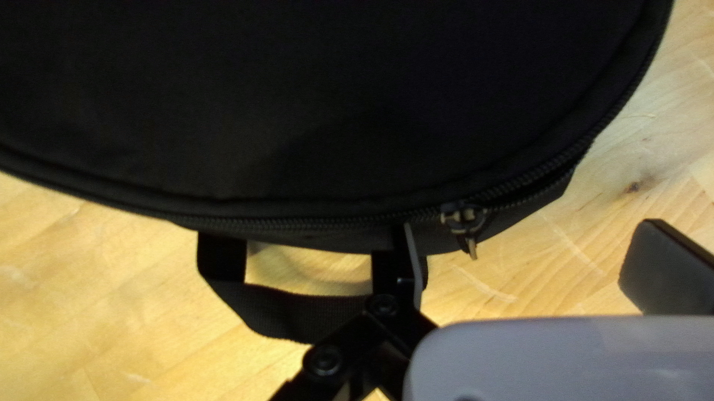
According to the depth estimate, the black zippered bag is 13 centimeters from the camera.
